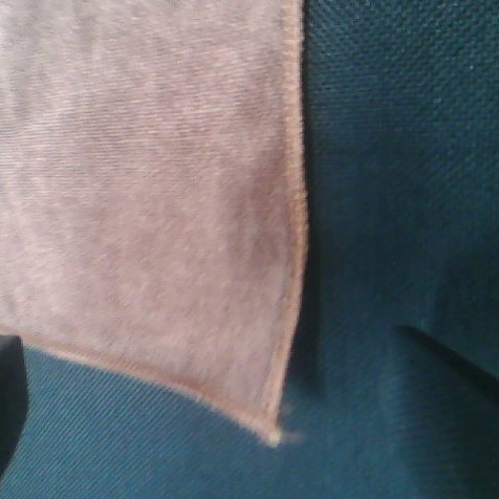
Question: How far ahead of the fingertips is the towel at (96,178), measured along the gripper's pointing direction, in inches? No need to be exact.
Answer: roughly 3 in

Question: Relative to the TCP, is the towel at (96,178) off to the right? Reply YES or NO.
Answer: NO

